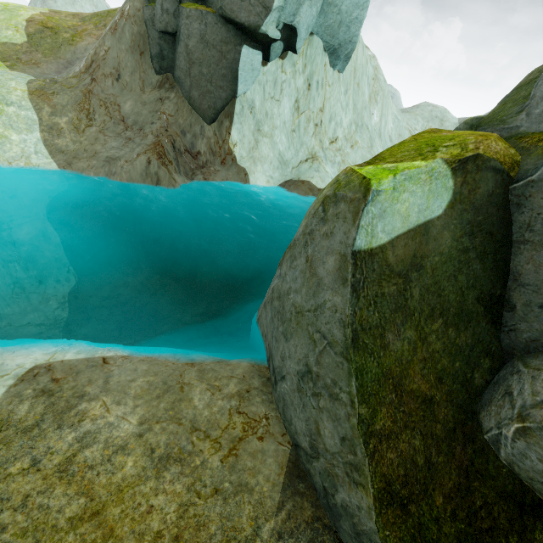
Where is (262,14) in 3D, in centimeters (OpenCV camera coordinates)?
(-49, -1400, 1480)

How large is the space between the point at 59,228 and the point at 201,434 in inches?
549

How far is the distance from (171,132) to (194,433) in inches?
634

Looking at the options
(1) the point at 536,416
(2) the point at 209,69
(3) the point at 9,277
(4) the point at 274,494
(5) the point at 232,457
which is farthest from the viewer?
(2) the point at 209,69

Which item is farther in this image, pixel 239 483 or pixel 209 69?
pixel 209 69

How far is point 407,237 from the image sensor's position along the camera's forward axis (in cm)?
416

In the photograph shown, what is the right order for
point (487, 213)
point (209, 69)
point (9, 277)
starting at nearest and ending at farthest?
point (487, 213) < point (9, 277) < point (209, 69)

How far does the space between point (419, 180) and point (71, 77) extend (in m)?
21.3

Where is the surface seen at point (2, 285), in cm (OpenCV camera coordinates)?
(-1213, 63, 1223)

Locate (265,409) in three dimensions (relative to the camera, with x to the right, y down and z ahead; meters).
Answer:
(-0.14, 2.96, 5.84)

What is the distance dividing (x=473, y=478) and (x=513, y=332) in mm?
2231

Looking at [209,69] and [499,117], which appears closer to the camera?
[499,117]

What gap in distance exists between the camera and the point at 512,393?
3.52 meters

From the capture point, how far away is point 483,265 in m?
4.17

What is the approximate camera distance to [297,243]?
5613 millimetres

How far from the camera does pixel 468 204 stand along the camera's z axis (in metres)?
4.10

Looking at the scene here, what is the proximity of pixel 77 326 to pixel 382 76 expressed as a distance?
30163mm

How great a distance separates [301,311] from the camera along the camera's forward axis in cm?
521

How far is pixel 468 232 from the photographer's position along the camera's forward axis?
4156mm

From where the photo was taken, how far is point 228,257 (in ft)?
54.5

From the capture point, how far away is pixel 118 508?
4.15 metres

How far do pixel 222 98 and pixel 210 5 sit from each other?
409 centimetres

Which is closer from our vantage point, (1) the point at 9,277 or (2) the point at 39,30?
(1) the point at 9,277
